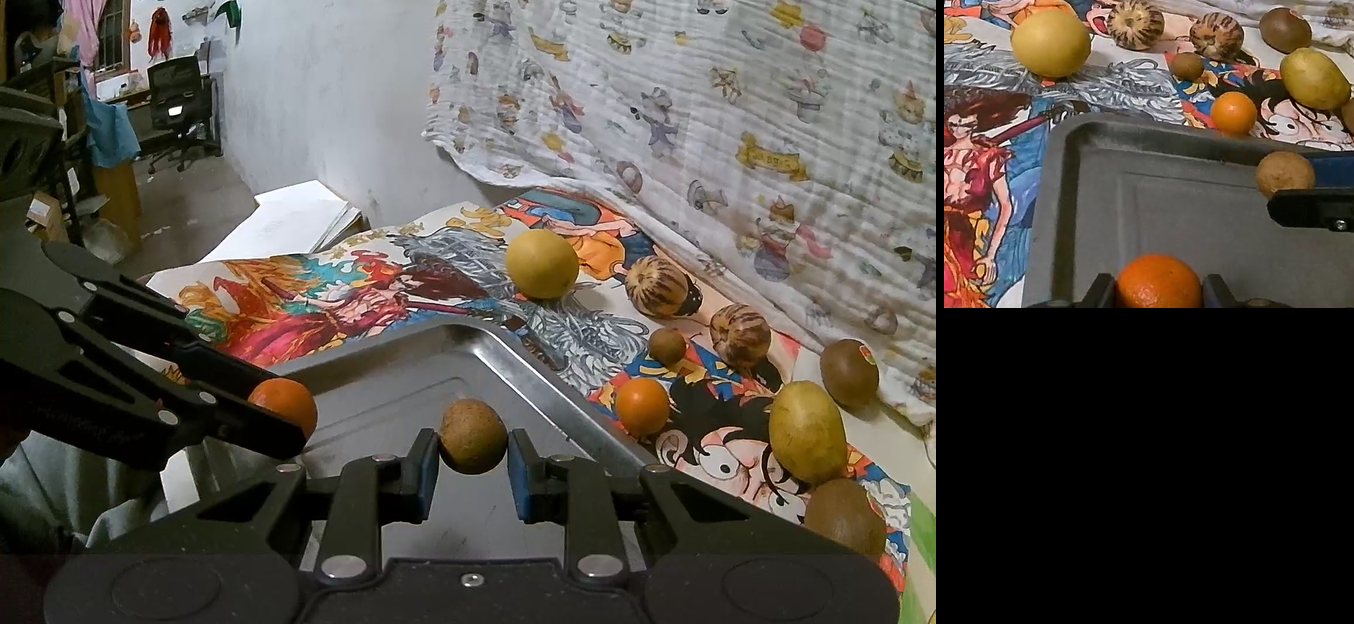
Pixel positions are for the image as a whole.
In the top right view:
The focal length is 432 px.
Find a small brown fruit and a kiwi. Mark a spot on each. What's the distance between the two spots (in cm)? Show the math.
Small brown fruit: pixel (1187, 65), depth ≈ 37.2 cm
Kiwi: pixel (1284, 30), depth ≈ 47.7 cm
Gap across the image ≈ 14.6 cm
Depth gap = 47.7 − 37.2 = 10.5 cm
Straight-line distance = √(gap across the image² + depth gap²) = √(14.6² + 10.5²) = 18.0 cm
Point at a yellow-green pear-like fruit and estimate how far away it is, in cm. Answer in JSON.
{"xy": [1315, 78], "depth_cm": 37.2}
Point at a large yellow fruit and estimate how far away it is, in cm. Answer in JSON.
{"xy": [1051, 43], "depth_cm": 31.1}
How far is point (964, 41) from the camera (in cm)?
32.9
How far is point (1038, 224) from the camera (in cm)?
20.1
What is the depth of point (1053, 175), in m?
0.230
